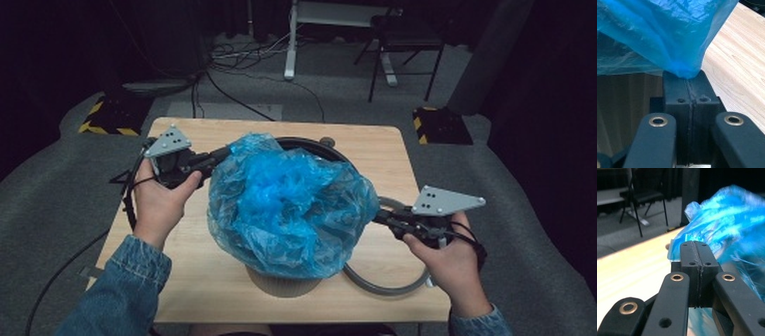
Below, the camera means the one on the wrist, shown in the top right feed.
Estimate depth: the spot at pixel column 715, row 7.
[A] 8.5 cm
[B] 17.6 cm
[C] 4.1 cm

A

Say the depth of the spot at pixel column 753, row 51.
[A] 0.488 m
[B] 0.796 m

A

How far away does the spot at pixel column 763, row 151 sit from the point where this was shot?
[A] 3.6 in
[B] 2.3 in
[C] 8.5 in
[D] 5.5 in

B

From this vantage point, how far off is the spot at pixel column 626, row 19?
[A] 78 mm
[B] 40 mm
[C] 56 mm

A

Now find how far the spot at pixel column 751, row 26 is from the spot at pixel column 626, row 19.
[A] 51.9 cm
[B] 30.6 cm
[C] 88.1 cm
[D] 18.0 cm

A

